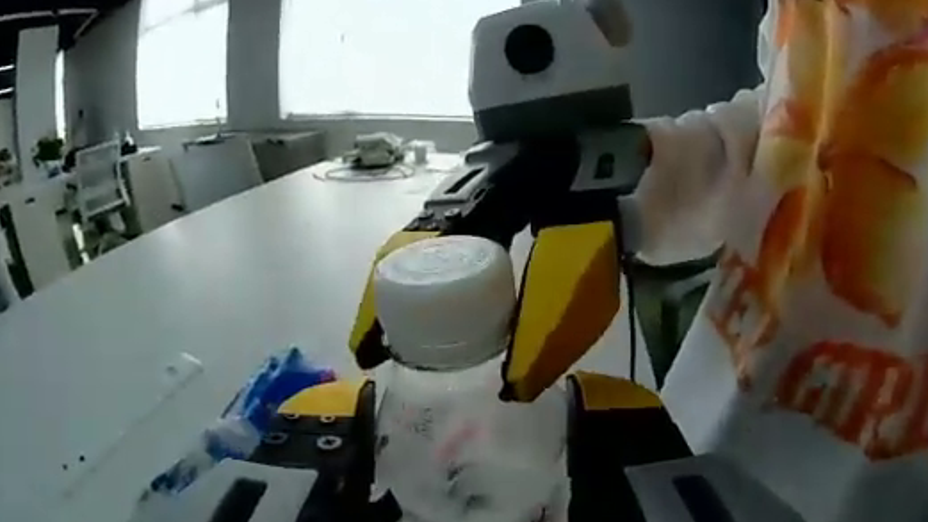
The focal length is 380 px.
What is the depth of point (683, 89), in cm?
187.8
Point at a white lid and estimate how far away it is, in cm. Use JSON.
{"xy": [446, 289], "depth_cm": 8.1}
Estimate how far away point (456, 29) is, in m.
2.131
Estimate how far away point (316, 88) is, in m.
2.433
